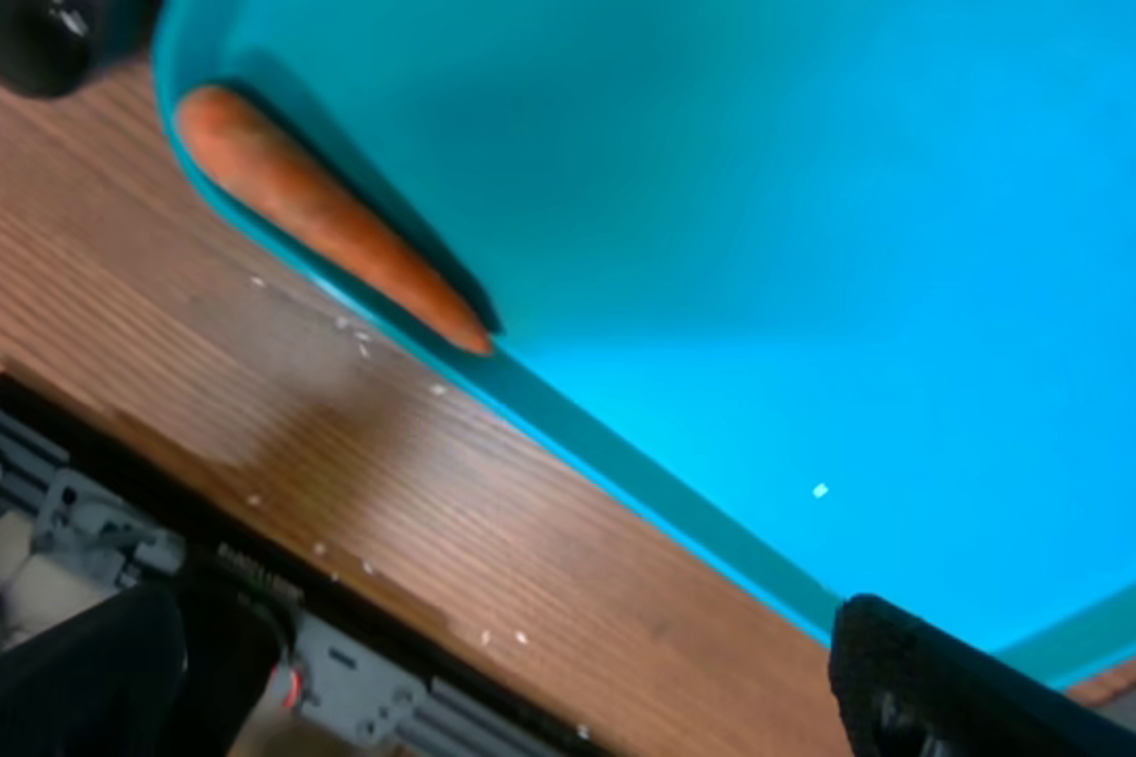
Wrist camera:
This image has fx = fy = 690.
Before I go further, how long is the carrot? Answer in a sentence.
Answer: I'd say 12.7cm.
